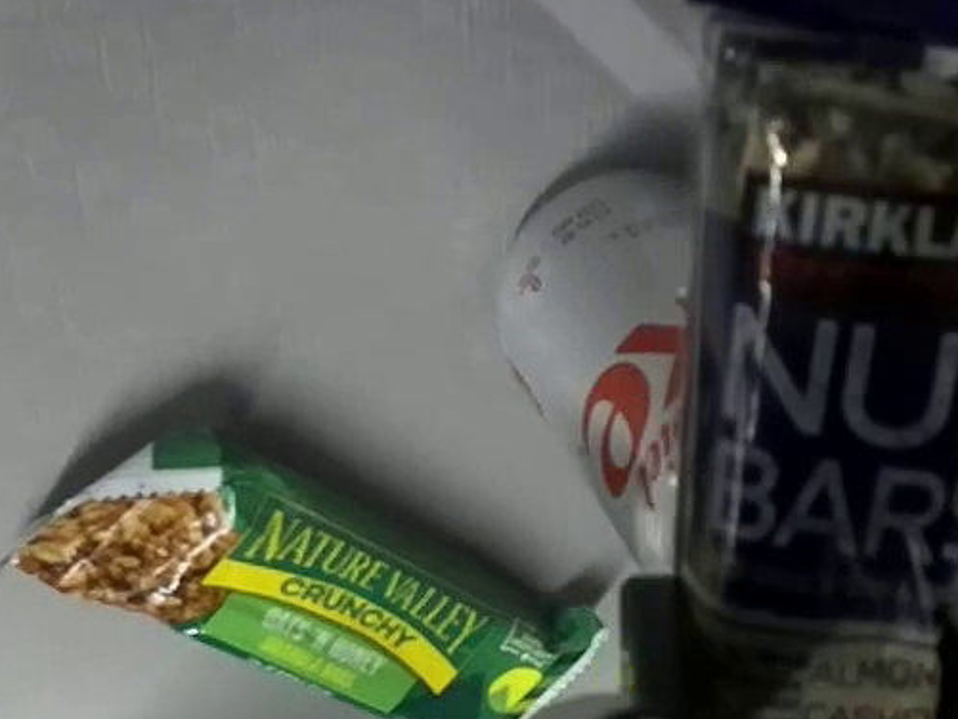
Suppose a gust pushed the green Nature Valley bar located at (327, 593) rightward in the camera's view. Would that bring it nearer to the dark-blue-ended Kirkland nut bar located at (872, 360) side to side?
yes
If a robot cleared objects in order of distance from the camera, nearest first, would the dark-blue-ended Kirkland nut bar located at (872, 360) be cleared before the green Nature Valley bar located at (327, 593)?
yes
If a robot asked for the item further right, in the camera's view, chose wrongly, which did it take, the green Nature Valley bar located at (327, 593) or the dark-blue-ended Kirkland nut bar located at (872, 360)?
the green Nature Valley bar
